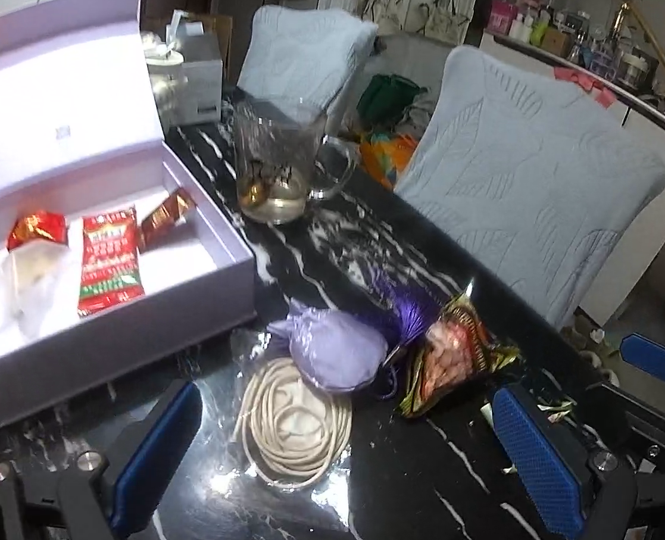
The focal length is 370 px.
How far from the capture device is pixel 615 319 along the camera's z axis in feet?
4.572

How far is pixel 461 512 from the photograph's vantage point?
0.572ft

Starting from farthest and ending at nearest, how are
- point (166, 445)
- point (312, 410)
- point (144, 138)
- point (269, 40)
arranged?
point (269, 40), point (144, 138), point (312, 410), point (166, 445)

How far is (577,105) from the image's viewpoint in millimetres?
479

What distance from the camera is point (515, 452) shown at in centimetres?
8.6

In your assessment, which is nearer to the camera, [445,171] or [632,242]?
[445,171]

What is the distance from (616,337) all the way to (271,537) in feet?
5.933

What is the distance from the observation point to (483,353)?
22.8cm

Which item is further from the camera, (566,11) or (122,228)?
(566,11)

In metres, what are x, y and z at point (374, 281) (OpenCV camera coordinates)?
(0.037, 0.010, 0.319)

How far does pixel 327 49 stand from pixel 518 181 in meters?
0.474

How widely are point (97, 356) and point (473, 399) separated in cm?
25.6

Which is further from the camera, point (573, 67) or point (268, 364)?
point (573, 67)

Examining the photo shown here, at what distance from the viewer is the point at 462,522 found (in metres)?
0.170

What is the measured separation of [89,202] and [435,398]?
0.375m

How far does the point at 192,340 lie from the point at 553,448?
0.226 meters

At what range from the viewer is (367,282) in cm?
31.6

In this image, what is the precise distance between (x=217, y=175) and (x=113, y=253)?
0.180 metres

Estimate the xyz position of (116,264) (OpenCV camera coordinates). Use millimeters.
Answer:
(-178, -5, 263)

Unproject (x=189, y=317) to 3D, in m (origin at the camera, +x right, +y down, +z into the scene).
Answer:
(-0.093, 0.030, 0.223)

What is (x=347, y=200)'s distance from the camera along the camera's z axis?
1.358ft

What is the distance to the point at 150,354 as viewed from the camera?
21.8 cm

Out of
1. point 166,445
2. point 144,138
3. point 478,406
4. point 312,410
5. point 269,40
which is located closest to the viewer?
point 166,445
